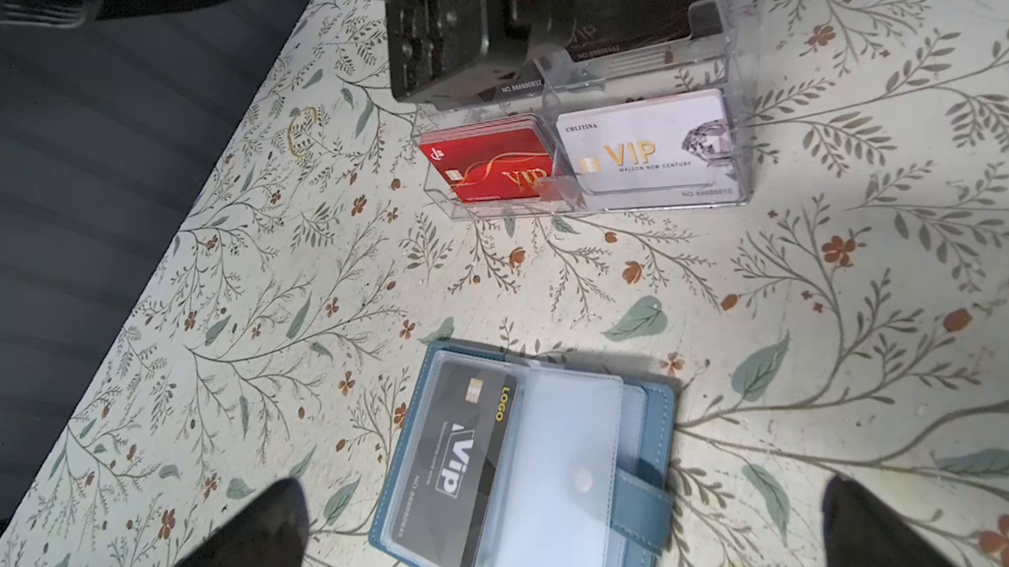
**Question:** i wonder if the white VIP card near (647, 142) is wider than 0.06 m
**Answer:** No

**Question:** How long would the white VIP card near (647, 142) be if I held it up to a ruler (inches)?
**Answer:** Roughly 3.3 in at its longest.

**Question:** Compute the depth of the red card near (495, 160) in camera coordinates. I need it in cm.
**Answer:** Depth: 30.7 cm.

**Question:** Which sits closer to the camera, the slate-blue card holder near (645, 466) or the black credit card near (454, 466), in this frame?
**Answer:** The slate-blue card holder is nearer the lens.

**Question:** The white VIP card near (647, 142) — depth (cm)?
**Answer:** About 26.1 cm.

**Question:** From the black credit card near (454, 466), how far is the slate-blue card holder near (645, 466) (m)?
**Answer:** Approximately 0.101 m.

